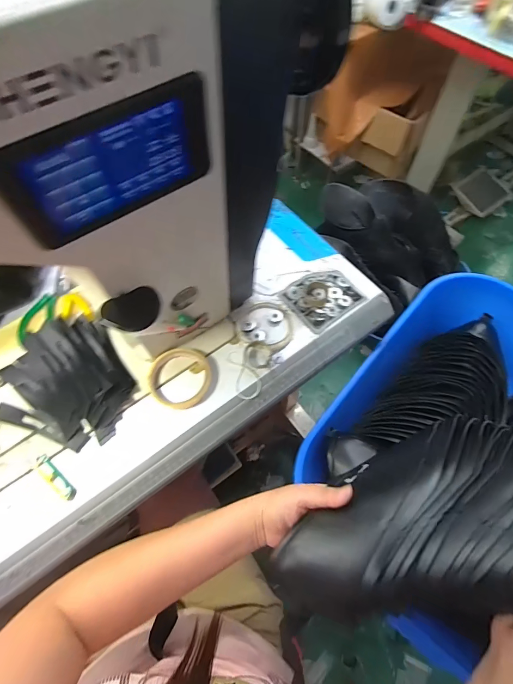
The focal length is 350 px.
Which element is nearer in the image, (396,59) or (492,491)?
(492,491)

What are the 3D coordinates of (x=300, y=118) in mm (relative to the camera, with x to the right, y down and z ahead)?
(207, -1055, 1642)

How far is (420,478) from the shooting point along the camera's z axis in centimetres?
31.5

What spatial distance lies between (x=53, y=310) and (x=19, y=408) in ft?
0.54

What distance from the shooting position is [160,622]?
414 millimetres

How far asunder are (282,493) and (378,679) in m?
0.97

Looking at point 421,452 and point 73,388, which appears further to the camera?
point 73,388

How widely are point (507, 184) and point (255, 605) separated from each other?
209.0 centimetres

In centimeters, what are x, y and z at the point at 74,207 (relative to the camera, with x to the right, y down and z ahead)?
(-12.8, -9.5, 24.5)

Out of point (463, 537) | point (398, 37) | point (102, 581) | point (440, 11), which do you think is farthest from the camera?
point (398, 37)

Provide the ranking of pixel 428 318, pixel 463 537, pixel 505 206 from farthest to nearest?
pixel 505 206, pixel 428 318, pixel 463 537

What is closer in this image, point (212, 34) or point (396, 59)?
point (212, 34)

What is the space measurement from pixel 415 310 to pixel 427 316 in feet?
0.15

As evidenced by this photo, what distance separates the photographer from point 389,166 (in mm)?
1527

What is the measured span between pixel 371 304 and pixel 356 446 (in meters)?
0.23

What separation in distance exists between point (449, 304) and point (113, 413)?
25.63 inches

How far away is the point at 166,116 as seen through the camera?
23.1 cm

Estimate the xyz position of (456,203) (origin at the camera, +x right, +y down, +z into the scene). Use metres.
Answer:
(0.942, -0.651, 1.639)

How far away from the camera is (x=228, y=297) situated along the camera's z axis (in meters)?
0.51

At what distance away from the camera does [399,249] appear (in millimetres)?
1319

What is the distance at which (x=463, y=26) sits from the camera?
1054 mm

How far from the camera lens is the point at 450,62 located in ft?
4.02

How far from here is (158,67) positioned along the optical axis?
0.670 feet
